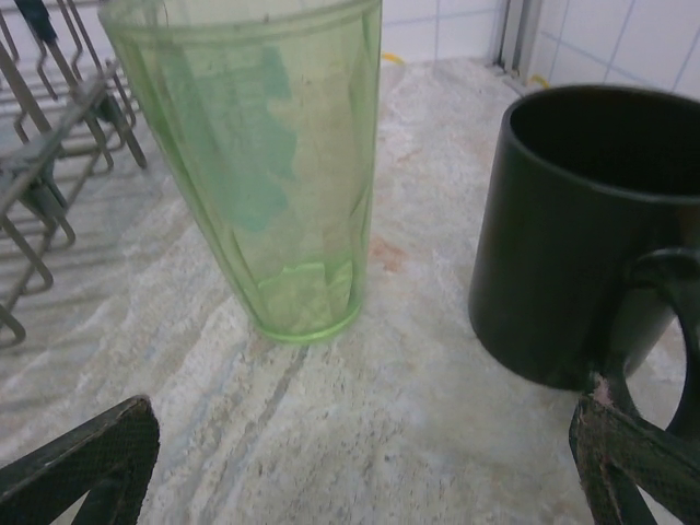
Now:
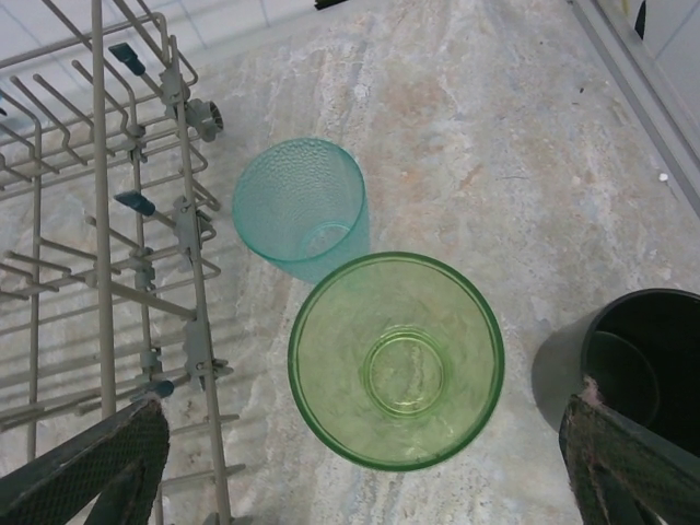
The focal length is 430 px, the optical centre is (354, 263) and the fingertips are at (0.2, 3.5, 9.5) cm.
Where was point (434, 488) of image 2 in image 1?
[315, 434]
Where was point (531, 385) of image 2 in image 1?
[467, 315]
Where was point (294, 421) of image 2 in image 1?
[138, 344]
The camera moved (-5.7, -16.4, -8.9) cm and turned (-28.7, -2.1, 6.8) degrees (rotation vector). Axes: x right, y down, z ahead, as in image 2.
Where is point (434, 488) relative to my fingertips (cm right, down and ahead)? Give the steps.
In image 1: (315, 434)
Lens distortion: small
Without the rotation = (315, 434) rotated by (28.7, 2.1, -6.8) degrees = (340, 213)
Disparity in y = 213 - 488 = -275 px
Pixels from centre = 213 - 263 = -50 px
Depth = (focal length · move down - pixels from centre · move ahead) / disparity = (430 · (-16.4) - (-50) · (-8.9)) / (-275) = (-7052 - 445) / (-275) = -7497 / (-275) = 27.3 cm
Right of the camera ≈ 5.2 cm
Down from the camera ≈ 14.5 cm
From the fingertips = (right, down, depth) - fingertips = (5.2, 14.5, 27.3) - (0.2, 3.5, 9.5) = (5.0, 11.0, 17.8) cm
Between the fingers? no
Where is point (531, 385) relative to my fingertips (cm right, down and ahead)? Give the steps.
In image 1: (467, 315)
Lens distortion: small
Without the rotation = (467, 315) rotated by (28.7, 2.1, -6.8) degrees = (486, 74)
Disparity in y = 74 - 385 = -311 px
Pixels from centre = 74 - 263 = -189 px
Depth = (focal length · move down - pixels from centre · move ahead) / disparity = (430 · (-16.4) - (-189) · (-8.9)) / (-311) = (-7052 - 1682.1) / (-311) = -8734.1 / (-311) = 28.1 cm
Right of the camera ≈ 11.7 cm
Down from the camera ≈ 8.1 cm
From the fingertips = (right, down, depth) - fingertips = (11.7, 8.1, 28.1) - (0.2, 3.5, 9.5) = (11.5, 4.6, 18.6) cm
Between the fingers? no
